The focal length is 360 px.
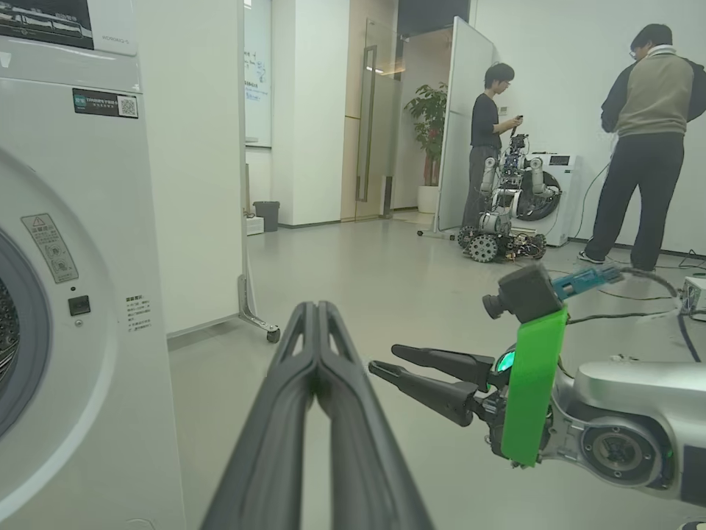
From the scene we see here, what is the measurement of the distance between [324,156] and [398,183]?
1232 millimetres

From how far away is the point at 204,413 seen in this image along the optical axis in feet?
3.070

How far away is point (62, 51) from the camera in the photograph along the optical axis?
308 millimetres

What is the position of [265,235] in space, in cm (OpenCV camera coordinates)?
(-87.2, -29.1, 354.2)

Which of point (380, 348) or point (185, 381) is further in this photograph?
point (380, 348)

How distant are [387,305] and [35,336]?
1557mm

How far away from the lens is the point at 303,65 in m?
3.350

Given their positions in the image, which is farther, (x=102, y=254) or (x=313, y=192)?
(x=313, y=192)

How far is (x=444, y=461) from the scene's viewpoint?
2.862ft

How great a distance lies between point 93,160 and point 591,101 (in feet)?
12.835

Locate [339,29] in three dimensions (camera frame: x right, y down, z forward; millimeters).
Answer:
(-131, -2337, 3526)

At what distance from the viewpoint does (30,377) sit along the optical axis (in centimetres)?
34.3

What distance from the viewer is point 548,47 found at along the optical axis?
10.814 feet

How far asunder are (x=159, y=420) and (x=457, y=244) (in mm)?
3125

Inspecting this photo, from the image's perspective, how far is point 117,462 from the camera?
1.369ft

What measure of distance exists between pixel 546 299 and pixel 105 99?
429 mm

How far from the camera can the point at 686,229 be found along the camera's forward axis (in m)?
3.143

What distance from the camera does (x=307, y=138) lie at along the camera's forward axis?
142.12 inches

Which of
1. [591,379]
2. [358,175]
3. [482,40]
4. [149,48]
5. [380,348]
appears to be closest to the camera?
[591,379]

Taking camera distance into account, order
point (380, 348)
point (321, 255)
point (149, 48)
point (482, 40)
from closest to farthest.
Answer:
point (149, 48), point (380, 348), point (321, 255), point (482, 40)

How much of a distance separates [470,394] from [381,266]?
227.9cm

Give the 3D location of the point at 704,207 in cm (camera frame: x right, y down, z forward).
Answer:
(277.3, -45.4, 305.5)

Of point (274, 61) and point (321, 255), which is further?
point (274, 61)
